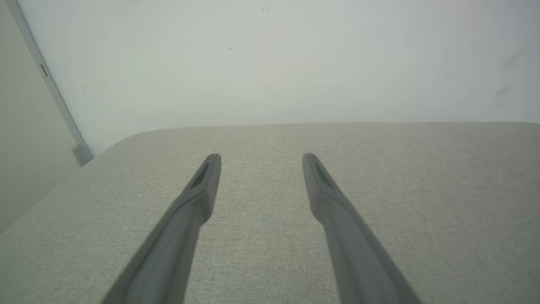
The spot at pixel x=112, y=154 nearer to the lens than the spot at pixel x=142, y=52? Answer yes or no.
Yes.

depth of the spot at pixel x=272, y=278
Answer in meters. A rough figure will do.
0.19

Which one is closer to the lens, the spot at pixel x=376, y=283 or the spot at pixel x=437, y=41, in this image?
spot at pixel x=376, y=283

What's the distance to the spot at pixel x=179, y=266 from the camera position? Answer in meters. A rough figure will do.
0.06

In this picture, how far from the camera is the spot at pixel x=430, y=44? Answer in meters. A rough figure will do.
0.57

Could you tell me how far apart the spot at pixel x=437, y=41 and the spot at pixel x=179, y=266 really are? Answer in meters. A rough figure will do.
0.79

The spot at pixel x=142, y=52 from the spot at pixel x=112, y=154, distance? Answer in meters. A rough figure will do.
0.35

